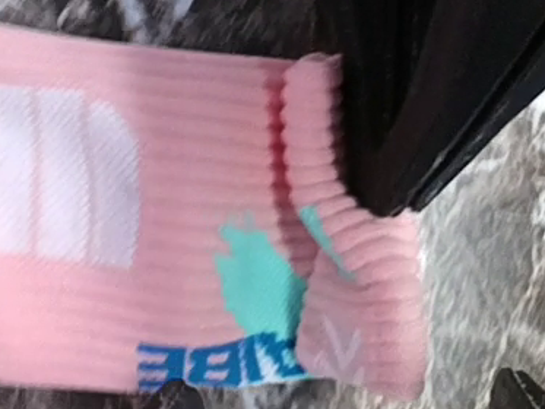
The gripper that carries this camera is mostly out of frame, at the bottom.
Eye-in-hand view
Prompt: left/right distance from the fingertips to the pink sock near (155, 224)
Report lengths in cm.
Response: It's 4.6 cm left.

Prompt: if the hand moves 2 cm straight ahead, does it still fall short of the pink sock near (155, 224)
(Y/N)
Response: Y

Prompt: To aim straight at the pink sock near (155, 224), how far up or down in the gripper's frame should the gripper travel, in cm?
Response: Approximately 2.2 cm up.

